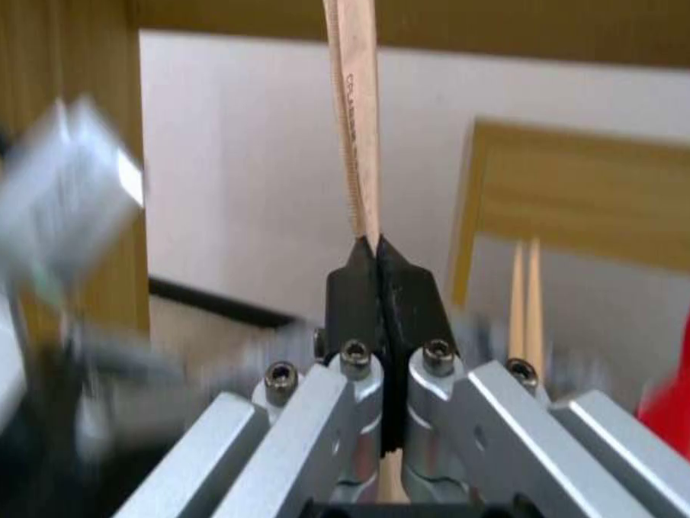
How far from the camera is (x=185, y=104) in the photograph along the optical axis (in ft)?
3.438

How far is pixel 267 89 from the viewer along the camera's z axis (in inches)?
37.82

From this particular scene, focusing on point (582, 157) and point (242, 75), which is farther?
point (242, 75)

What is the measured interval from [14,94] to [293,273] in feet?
2.105

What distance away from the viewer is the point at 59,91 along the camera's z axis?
63.9 centimetres

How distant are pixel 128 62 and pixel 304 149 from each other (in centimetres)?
41.2

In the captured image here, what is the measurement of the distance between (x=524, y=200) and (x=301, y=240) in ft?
2.274

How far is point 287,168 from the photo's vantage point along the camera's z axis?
38.97 inches

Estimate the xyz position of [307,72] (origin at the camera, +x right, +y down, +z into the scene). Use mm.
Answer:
(-93, -348, 919)

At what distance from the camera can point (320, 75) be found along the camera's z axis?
35.87 inches

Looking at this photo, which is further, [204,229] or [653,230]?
[204,229]

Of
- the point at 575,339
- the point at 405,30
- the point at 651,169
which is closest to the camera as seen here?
the point at 651,169

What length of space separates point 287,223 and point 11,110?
589 mm

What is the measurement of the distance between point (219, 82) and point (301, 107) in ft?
0.818

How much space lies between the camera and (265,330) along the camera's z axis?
1.092 m

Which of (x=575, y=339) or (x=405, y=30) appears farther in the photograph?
(x=575, y=339)

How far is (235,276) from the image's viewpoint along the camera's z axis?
110.5cm

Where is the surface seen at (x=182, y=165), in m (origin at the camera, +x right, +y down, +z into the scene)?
(-0.482, -0.209, 1.090)

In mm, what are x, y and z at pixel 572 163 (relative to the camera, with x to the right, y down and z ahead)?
(234, -74, 382)

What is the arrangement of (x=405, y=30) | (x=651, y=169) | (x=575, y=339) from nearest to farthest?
(x=651, y=169) → (x=405, y=30) → (x=575, y=339)

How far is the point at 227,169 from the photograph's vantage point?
1046mm

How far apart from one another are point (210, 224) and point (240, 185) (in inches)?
5.77

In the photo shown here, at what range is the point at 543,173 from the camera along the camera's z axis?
0.392 meters
